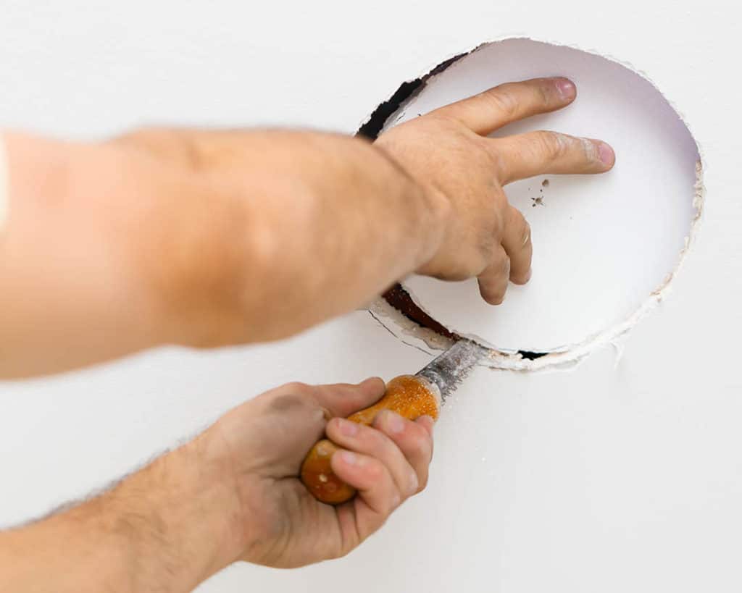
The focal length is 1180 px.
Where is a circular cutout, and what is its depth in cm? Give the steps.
Location: (574, 212)
Edge pixels: (556, 350), (592, 54)
Span in the image = sqrt((592 - 556)^2 + (350 - 54)^2) = 298 px
Physical span: about 23.5 cm
Distance = focal length * physical span / span in the image = 1180 * 23.5 / 298 = 93.1 cm
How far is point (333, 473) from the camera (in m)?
0.81
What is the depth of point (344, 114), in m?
0.89
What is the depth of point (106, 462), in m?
1.02
